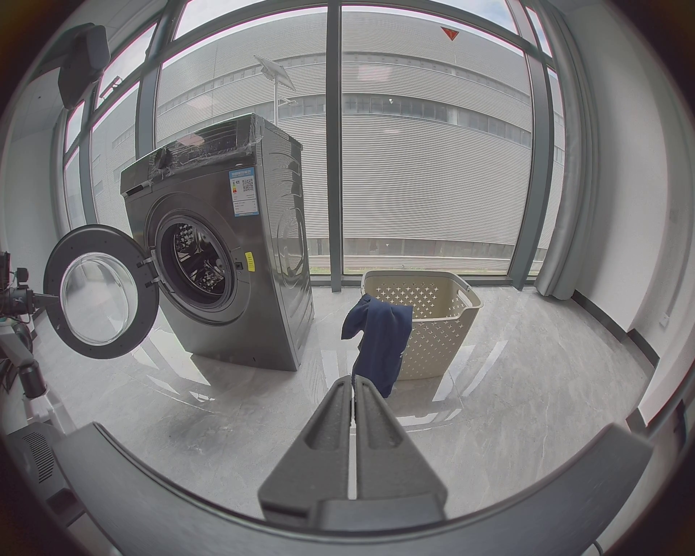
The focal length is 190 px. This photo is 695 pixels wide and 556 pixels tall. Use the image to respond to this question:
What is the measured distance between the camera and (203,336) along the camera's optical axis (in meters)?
0.637

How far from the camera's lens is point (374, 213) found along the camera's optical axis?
1.173 m

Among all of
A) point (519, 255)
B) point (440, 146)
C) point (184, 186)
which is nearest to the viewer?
point (184, 186)

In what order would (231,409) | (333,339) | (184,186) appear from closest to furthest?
(184,186)
(231,409)
(333,339)

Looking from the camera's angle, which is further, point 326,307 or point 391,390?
point 326,307

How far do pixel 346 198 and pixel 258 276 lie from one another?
83.8 centimetres

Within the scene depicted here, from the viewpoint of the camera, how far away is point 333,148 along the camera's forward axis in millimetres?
892

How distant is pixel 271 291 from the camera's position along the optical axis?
515 mm

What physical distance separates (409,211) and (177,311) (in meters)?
1.351

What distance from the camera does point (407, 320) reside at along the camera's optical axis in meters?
0.479

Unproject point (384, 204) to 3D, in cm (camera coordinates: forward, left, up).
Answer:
(114.6, -23.2, 46.5)

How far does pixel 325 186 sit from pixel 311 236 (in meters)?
0.330

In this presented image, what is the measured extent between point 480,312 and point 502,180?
0.961 meters

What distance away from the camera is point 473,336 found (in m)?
0.847

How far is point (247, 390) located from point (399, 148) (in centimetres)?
145.4

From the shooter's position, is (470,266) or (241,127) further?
(470,266)

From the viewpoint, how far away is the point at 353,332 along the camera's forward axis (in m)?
0.569

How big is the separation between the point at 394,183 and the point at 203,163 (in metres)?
1.024

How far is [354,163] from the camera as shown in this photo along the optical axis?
103.1cm

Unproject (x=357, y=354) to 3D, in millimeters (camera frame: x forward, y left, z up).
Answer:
(795, -38, -339)

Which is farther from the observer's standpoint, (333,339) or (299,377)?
(333,339)

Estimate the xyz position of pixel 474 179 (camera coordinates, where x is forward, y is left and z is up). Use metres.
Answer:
(1.043, -0.849, 0.663)

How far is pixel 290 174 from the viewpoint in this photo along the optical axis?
1.901 ft
